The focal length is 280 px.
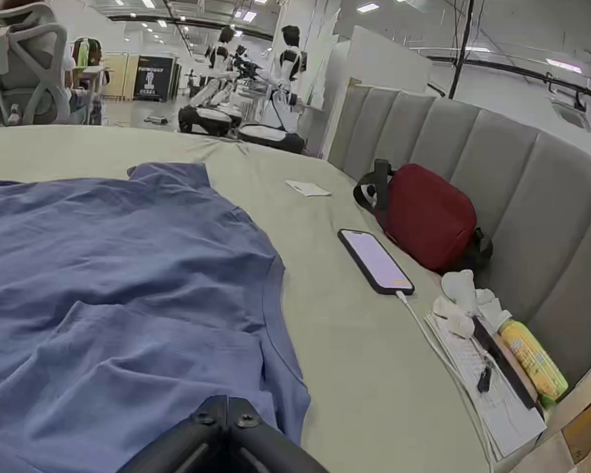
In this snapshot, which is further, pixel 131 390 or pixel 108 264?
pixel 108 264

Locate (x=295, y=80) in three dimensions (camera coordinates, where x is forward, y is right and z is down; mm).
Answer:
(2785, 77, -1673)

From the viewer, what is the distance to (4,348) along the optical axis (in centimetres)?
11.3

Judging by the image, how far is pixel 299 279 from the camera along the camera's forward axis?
13.50 inches

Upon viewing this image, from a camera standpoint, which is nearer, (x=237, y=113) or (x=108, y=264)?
(x=108, y=264)

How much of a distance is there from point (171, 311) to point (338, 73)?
341.3cm

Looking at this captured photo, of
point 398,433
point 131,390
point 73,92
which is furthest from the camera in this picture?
point 73,92

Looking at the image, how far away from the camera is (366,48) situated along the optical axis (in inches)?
102.80

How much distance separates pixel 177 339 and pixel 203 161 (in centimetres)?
56.4

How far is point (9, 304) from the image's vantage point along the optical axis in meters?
0.14

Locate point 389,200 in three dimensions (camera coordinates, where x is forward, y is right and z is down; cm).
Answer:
(59.0, 20.2, -7.8)

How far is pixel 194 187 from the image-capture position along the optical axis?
0.47 m

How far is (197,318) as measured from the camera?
8.66 inches

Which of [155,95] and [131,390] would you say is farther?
[155,95]

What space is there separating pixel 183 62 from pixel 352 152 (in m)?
6.85

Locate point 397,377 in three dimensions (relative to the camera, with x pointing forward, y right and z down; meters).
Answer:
(0.250, 0.108, 0.135)

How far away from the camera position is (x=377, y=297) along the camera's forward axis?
0.37 metres

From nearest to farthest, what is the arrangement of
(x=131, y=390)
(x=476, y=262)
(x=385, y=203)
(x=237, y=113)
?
(x=131, y=390) < (x=476, y=262) < (x=385, y=203) < (x=237, y=113)

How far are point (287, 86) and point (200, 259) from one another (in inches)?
115.71

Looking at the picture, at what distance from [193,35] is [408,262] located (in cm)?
750.8

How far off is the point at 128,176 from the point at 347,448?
1.720 ft

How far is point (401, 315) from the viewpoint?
350mm

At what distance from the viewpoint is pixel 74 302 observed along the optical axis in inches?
6.95
